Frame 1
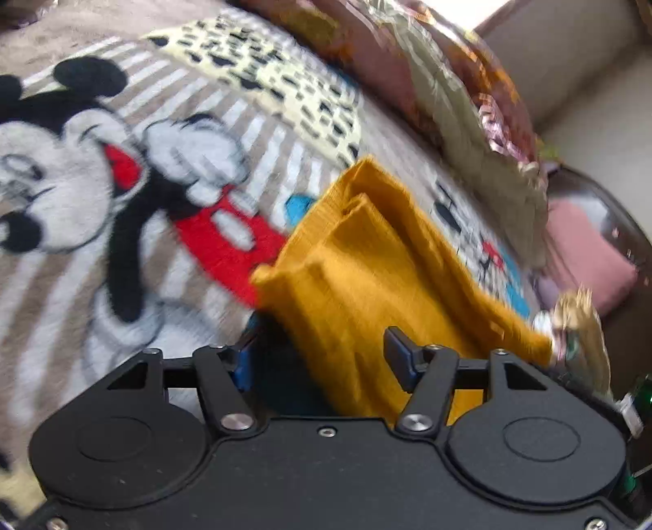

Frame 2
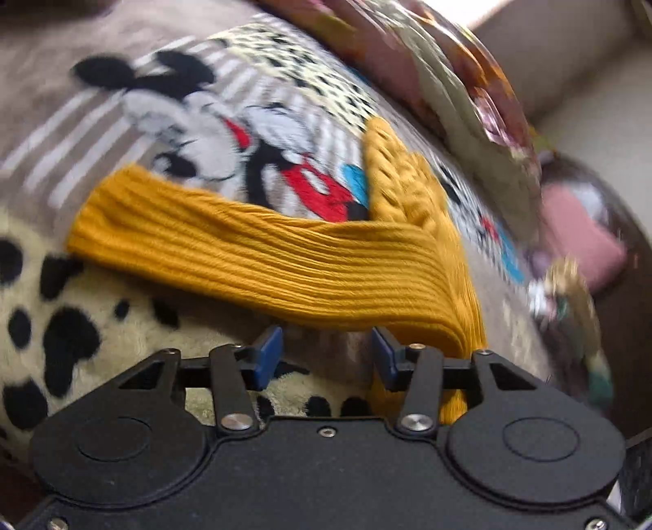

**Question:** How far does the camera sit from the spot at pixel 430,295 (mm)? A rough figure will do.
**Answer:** 185 millimetres

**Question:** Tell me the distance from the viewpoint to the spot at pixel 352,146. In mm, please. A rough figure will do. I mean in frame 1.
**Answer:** 362 millimetres

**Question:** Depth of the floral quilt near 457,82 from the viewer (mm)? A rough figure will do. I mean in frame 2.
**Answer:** 685 millimetres

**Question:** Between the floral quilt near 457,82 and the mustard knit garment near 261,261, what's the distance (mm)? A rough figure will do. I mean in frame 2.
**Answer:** 829 millimetres

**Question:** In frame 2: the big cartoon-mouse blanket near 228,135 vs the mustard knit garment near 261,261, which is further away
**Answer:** the big cartoon-mouse blanket

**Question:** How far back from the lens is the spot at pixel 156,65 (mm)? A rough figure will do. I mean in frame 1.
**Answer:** 201 millimetres

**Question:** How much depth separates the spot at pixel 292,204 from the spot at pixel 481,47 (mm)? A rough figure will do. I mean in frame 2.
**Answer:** 563 millimetres

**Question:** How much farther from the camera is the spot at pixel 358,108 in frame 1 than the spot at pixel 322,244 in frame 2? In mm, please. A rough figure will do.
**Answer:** 294 millimetres

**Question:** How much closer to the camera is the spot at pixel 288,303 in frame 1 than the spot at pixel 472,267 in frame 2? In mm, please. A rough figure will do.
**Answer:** 296 millimetres

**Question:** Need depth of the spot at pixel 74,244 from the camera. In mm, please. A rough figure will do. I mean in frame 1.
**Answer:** 106 millimetres

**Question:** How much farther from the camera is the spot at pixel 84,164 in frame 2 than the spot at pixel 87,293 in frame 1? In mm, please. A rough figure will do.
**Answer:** 25 millimetres

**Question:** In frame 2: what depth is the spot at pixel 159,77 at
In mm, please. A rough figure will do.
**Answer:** 200 millimetres

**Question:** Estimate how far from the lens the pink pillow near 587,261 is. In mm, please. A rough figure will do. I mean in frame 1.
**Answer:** 845 millimetres

